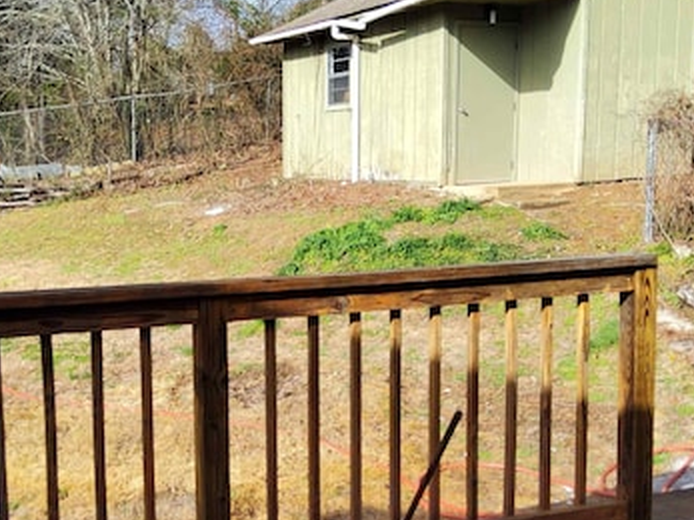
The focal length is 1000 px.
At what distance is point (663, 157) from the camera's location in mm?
8777

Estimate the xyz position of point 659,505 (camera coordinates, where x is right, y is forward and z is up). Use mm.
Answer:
(1077, 3591, -855)

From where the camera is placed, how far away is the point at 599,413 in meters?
5.97

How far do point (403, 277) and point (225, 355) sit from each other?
0.56 m

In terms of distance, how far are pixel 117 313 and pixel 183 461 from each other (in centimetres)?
300

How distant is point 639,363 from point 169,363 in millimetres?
4471

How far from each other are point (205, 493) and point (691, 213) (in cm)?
641

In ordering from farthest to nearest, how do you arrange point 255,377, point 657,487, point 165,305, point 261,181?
1. point 261,181
2. point 255,377
3. point 657,487
4. point 165,305

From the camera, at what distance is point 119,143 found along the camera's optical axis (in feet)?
54.7

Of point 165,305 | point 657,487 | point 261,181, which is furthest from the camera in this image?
point 261,181

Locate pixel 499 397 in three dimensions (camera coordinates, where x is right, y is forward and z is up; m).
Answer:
(0.93, 6.29, -0.85)

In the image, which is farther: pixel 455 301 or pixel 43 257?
pixel 43 257

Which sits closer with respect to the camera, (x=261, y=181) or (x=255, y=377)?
(x=255, y=377)

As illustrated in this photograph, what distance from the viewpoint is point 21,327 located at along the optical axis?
7.92 ft

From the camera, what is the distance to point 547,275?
121 inches

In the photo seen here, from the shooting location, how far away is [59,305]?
2431 millimetres

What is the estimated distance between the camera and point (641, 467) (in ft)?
10.4

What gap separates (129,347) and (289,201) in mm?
5789

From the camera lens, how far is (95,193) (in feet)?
51.2

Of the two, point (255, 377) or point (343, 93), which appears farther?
point (343, 93)

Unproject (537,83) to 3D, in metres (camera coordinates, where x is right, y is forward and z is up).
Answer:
(2.39, 13.33, 2.24)

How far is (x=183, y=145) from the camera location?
17.0 m

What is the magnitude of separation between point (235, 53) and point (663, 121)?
10.4 meters
